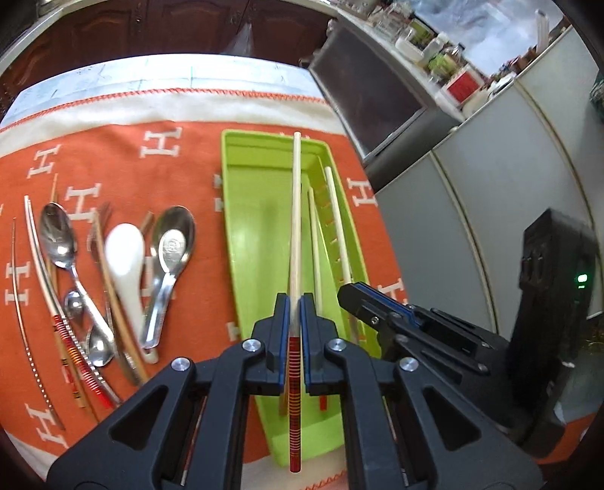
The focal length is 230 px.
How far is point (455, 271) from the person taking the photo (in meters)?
0.499

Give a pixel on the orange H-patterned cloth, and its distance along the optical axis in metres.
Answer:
(113, 158), 0.185 metres

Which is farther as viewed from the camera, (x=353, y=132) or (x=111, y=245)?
(x=353, y=132)

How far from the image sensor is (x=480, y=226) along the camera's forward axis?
0.431 m

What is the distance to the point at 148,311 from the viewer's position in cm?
13.7

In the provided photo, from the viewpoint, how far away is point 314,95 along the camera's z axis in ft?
1.228

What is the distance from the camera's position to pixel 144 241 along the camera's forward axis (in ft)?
0.579

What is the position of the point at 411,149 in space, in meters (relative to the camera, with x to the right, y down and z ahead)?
(0.347, -0.263, 0.602)

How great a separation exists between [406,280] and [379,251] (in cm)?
44.1

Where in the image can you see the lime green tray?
(256,241)

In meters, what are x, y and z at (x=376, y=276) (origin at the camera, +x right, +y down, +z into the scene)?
(0.098, 0.047, 0.268)

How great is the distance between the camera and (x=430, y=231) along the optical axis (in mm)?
560

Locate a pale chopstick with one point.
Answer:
(295, 210)

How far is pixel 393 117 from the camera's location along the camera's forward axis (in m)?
0.581

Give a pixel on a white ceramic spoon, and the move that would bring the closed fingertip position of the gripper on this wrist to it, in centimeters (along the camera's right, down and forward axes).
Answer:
(125,259), offset (-13.5, -1.7, 1.7)

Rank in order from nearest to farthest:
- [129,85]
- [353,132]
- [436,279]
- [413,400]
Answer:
[413,400] → [129,85] → [436,279] → [353,132]

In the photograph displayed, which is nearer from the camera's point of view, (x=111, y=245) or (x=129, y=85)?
(x=111, y=245)

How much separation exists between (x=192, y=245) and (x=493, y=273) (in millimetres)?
616

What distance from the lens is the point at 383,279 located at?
0.270 m

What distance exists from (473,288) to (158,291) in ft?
2.098

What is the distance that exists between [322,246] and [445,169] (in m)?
0.477
